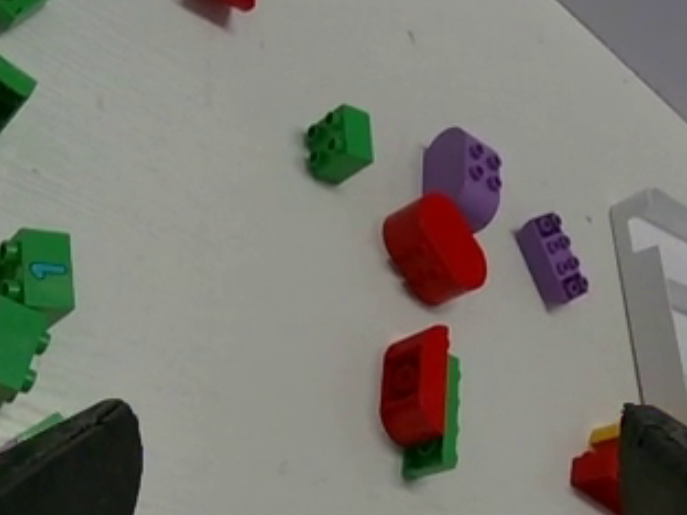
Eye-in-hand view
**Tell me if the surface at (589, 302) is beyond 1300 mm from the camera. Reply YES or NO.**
NO

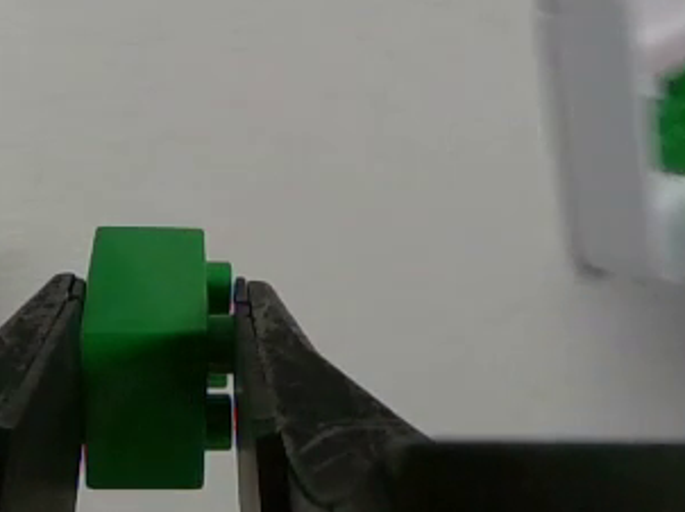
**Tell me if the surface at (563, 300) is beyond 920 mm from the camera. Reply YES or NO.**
NO

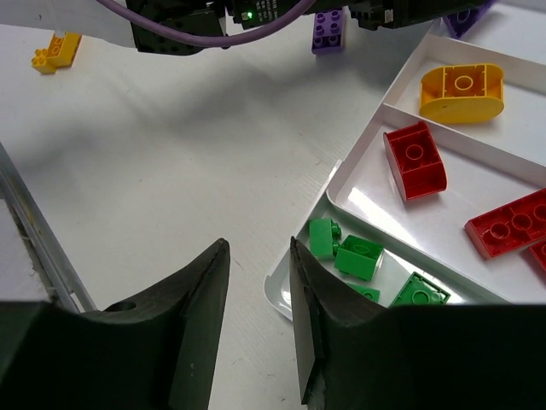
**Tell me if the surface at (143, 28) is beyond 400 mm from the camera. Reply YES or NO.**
NO

